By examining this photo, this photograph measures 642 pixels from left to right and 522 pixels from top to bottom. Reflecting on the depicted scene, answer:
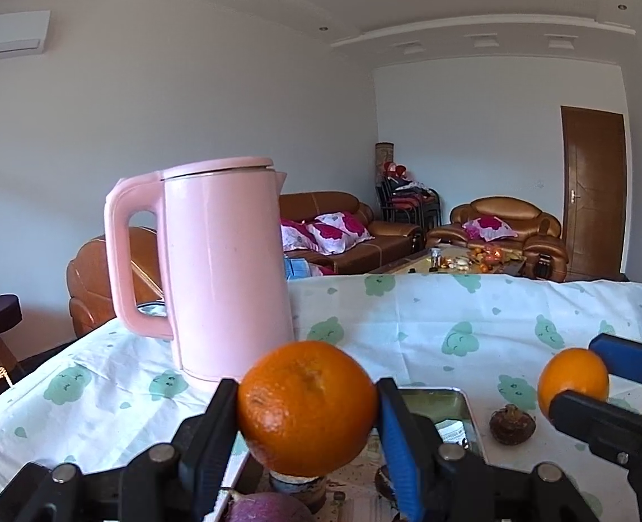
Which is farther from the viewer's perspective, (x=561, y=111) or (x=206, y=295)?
(x=561, y=111)

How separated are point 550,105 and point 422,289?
437.5 centimetres

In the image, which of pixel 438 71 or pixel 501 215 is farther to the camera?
pixel 438 71

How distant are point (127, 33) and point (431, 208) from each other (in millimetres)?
3795

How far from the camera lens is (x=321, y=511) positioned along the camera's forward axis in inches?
7.02

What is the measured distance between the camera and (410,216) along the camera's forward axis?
13.265 ft

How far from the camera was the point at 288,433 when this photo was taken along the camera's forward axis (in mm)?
87

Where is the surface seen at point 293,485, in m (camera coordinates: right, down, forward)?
(-0.015, 0.128, 0.166)

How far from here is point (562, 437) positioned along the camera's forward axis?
213 millimetres

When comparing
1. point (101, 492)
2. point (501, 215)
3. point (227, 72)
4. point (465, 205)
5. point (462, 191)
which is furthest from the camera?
point (462, 191)

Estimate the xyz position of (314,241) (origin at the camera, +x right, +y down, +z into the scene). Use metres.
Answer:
(-0.052, -0.156, 2.684)

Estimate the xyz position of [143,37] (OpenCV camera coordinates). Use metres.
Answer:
(-1.328, -1.795, 1.983)

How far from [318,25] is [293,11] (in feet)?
1.494

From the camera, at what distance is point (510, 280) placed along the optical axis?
457 millimetres

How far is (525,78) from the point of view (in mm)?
3333

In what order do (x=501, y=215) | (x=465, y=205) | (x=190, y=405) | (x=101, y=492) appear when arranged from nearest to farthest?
(x=101, y=492) < (x=190, y=405) < (x=501, y=215) < (x=465, y=205)

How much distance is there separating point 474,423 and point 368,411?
0.482ft

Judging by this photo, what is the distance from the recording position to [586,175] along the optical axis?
3.171 metres

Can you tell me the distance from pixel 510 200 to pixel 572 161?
3.520 feet

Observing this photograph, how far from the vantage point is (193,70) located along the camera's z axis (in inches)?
94.57

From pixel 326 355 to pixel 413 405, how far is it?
0.581 ft

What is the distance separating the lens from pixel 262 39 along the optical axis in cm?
292.4
